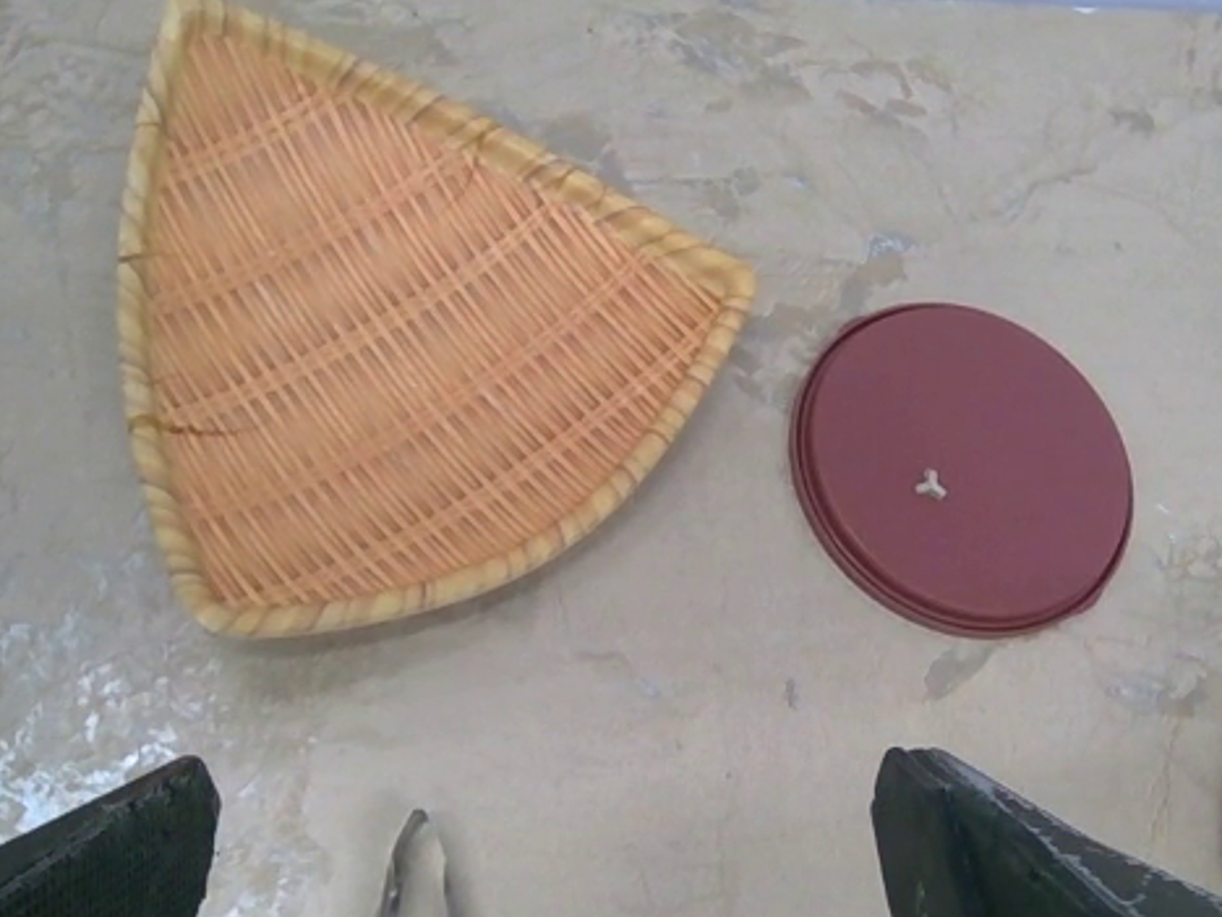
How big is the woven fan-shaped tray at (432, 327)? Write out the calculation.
True size ≈ 18.7 cm
Opposite edges: (121, 267), (623, 501)
Size in the image = √((623 − 121)² + (501 − 267)²) = 554 px
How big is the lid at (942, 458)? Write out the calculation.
True size ≈ 14.0 cm
Opposite edges: (811, 376), (1114, 566)
Size in the image = √((1114 − 811)² + (566 − 376)²) = 358 px
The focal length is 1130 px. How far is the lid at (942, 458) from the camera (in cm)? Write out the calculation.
Distance = focal length × true size ÷ size in the image = 1130 × 14.0 ÷ 358 = 44.2 cm
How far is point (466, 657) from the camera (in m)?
0.393
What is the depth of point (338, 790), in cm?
37.1
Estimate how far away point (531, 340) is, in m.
0.424
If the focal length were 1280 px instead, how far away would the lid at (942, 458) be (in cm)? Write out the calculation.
Distance = focal length × true size ÷ size in the image = 1280 × 14.0 ÷ 358 = 50.1 cm
